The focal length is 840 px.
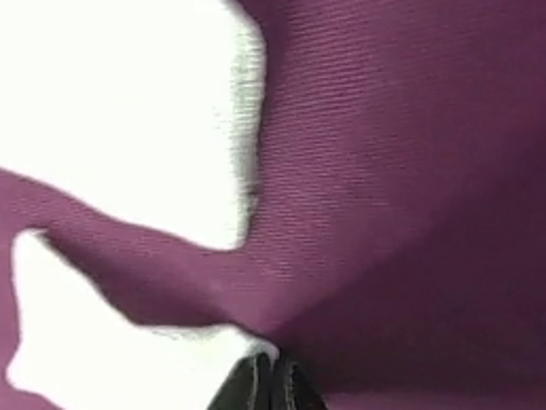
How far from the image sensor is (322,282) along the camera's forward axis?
4.99 inches

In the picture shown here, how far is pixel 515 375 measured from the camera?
4.76 inches

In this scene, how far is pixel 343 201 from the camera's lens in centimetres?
11.6

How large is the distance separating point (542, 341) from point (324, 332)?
0.114 ft

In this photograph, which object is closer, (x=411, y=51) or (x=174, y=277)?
(x=411, y=51)

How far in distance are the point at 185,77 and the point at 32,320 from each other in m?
0.078

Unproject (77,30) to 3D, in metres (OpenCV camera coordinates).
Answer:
(-0.027, -0.024, 0.117)

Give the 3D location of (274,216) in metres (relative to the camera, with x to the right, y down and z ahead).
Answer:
(0.000, 0.002, 0.123)

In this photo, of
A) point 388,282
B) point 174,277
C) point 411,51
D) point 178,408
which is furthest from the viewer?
point 178,408

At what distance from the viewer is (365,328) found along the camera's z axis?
12.8 cm

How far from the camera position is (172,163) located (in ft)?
0.405

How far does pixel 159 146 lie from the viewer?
12.3cm

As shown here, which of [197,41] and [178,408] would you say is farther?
[178,408]

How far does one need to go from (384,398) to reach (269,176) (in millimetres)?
44

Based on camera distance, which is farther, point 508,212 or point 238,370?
point 238,370

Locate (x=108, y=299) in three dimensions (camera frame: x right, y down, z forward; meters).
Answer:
(-0.030, 0.017, 0.153)

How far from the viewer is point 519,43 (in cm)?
9.2

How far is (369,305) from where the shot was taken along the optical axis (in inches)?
4.94

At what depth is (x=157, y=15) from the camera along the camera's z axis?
0.358 ft

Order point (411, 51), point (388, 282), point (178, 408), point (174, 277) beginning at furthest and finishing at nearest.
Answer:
point (178, 408) → point (174, 277) → point (388, 282) → point (411, 51)

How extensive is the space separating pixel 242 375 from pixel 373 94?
5.1cm

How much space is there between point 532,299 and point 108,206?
2.65 inches
